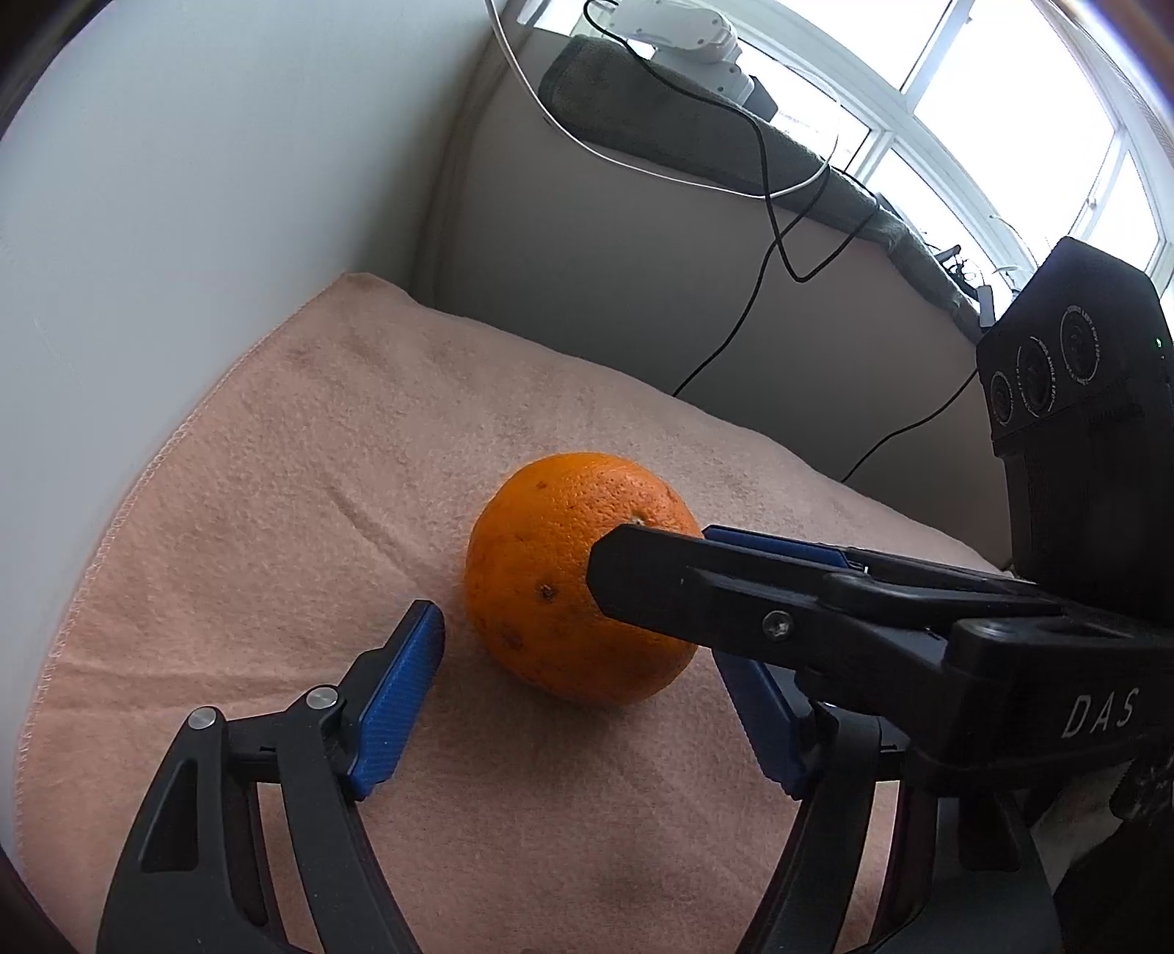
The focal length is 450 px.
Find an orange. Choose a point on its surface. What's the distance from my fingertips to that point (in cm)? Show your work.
Where the fingertips would meet: at (577, 605), depth ≈ 13.1 cm
Orange: at (536, 617), depth ≈ 10.1 cm
Ahead = object depth − fingertip depth = 10.1 − 13.1 = -3.0 cm
Right of the fingertips ≈ -0.9 cm
Down from the fingertips ≈ -0.5 cm
Straight-line distance = √(ahead² + right² + down²) = √((-3.0)² + (-0.9)² + (-0.5)²) = 3.2 cm
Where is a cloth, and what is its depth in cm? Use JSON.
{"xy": [323, 488], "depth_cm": 13.6}
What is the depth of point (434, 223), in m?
0.316
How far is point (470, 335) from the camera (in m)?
0.221
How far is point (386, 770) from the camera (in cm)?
7.0
